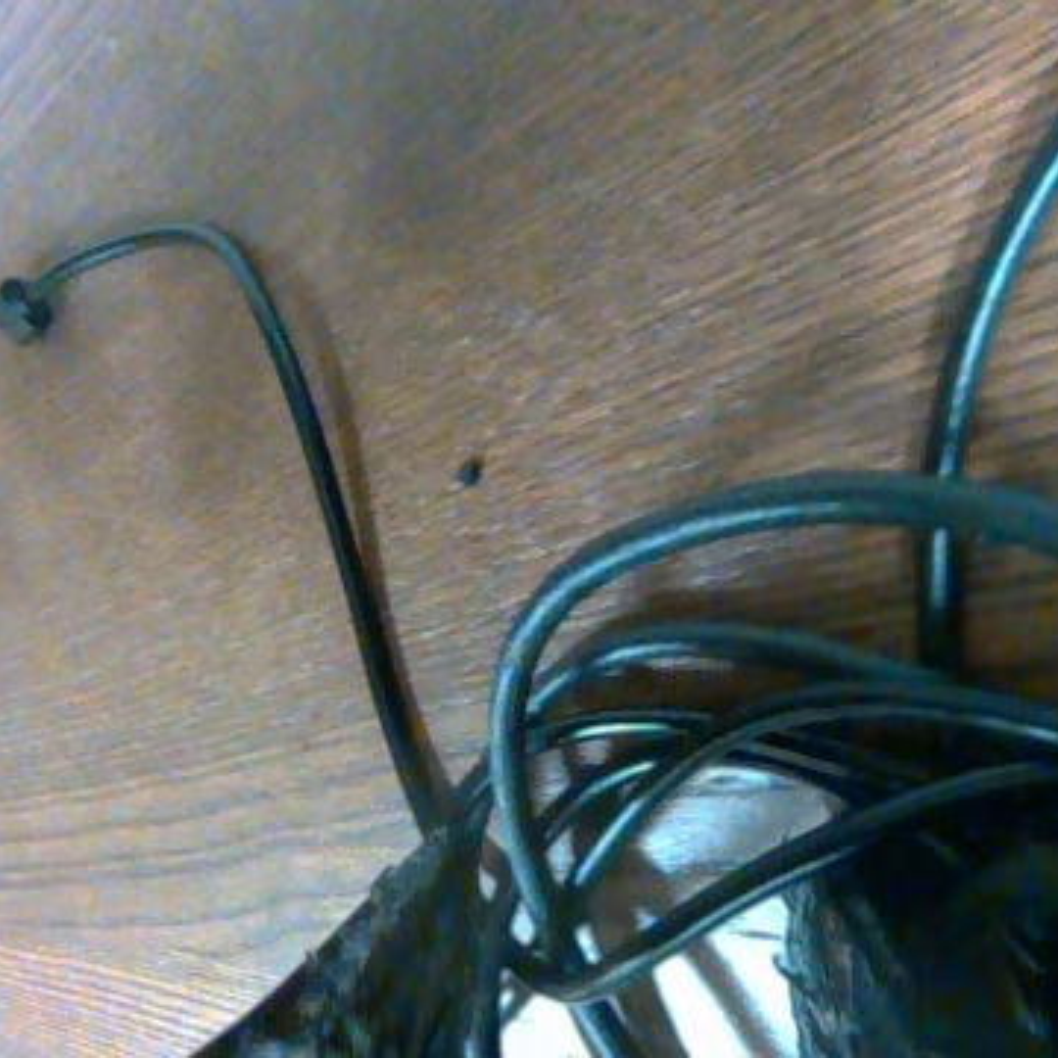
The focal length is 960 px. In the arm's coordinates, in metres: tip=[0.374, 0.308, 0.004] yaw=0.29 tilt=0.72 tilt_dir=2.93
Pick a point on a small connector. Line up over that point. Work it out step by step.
Small connector: pixel (16, 307)
Spot straight below the gripper: (718, 830)
Error right in the picture ≈ -0.177 m
Error up in the picture ≈ 0.068 m
Picture right, in the arm's axes = (cos(yaw), sin(yaw)) = (cos(0.29), sin(0.29)) = (0.958, 0.286)
Picture up, in the arm's axes = (-sin(yaw), cos(yaw)) = (-0.286, 0.958)
Move = error right × picture right + error up × picture up = -0.177 × (0.958, 0.286) + 0.068 × (-0.286, 0.958) = (-0.189, 0.015) m
New position = tip + move = (0.374, 0.308) + (-0.189, 0.015) = (0.185, 0.323) m
Length of the move = √((-0.189)² + 0.015²) = 0.190 m
Lined up to begin with (within 0.02 m)? 0.190 ≥ 0.02, so no
